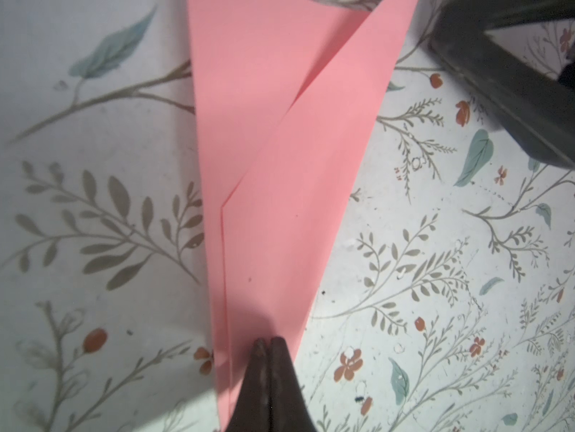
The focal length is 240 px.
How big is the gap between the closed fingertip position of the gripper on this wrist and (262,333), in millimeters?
7

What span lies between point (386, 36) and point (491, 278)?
0.150m

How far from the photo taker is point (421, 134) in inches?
4.63

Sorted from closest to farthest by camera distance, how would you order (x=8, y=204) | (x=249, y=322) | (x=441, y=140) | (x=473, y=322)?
(x=8, y=204) → (x=249, y=322) → (x=441, y=140) → (x=473, y=322)

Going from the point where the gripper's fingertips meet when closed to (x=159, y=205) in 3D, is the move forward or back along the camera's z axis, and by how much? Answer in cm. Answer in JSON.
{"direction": "back", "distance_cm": 2.0}

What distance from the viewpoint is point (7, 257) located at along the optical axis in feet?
0.198

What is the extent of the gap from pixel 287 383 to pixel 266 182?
0.196 ft

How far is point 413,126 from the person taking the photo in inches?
4.50

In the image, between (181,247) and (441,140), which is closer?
(181,247)

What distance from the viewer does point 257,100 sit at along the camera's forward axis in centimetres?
8.2

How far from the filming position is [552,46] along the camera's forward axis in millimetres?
149

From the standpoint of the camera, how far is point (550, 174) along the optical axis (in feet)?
0.561

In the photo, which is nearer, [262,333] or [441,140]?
[262,333]

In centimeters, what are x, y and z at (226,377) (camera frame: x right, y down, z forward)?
(-2.4, 5.9, 9.3)

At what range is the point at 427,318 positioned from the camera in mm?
141

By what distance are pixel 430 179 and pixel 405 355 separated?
3.55 inches

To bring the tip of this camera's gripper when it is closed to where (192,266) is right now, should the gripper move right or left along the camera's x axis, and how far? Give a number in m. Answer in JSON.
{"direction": "left", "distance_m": 0.026}

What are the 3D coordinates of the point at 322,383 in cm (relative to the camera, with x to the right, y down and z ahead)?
(1.6, 7.4, 11.5)

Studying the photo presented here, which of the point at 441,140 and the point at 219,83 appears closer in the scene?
the point at 219,83

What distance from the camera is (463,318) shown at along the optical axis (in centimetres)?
15.5

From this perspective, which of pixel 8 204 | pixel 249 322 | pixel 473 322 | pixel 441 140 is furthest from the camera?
pixel 473 322

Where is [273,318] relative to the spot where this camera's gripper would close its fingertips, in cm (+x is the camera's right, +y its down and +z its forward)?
(0.1, -1.1, 0.4)

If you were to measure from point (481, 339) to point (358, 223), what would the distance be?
0.134m

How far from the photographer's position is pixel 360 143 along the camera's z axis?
10.3 centimetres

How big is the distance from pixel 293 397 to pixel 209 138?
2.98 inches

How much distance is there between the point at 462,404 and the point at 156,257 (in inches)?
8.38

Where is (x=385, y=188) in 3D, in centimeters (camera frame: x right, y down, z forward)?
(4.4, -1.2, 11.3)
